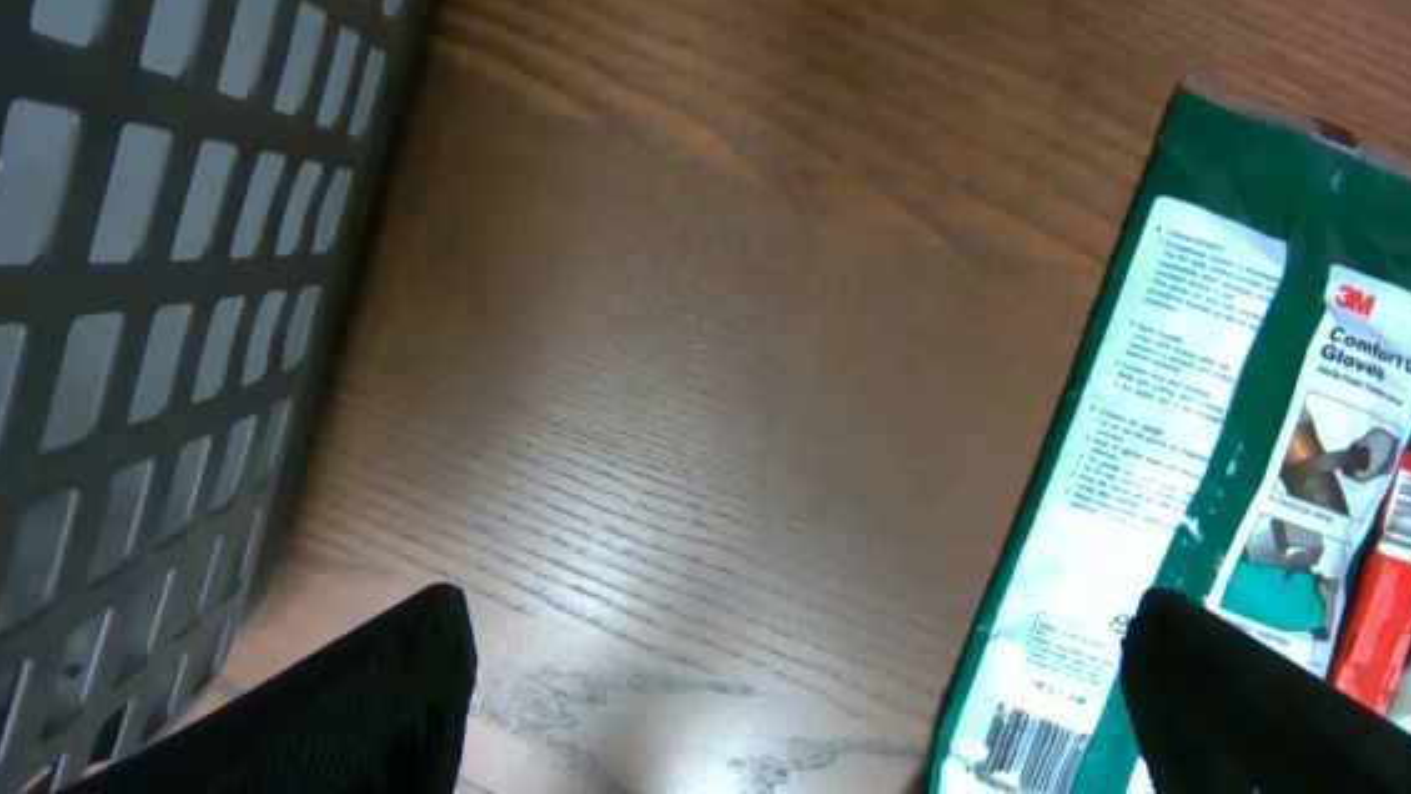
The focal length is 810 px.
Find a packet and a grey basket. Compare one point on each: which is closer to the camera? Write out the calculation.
Packet: at (1289, 295), depth ≈ 29.0 cm
Grey basket: at (206, 18), depth ≈ 15.2 cm
Depths: 15.2 < 29.0
Answer: grey basket
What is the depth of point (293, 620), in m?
0.300
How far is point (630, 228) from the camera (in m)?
0.291
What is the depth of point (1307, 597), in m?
0.296
